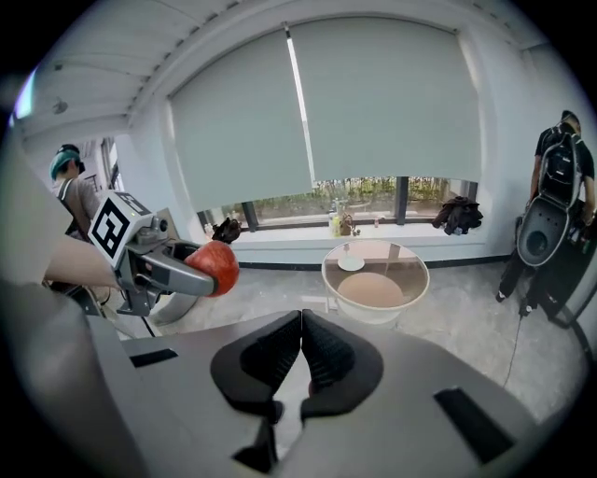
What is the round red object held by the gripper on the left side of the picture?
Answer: A red apple.
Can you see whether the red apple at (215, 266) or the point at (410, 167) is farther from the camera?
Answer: The point at (410, 167)
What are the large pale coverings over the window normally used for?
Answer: Blocking sunlight and providing privacy.
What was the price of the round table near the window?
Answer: The price of the table cannot be determined from the photo.
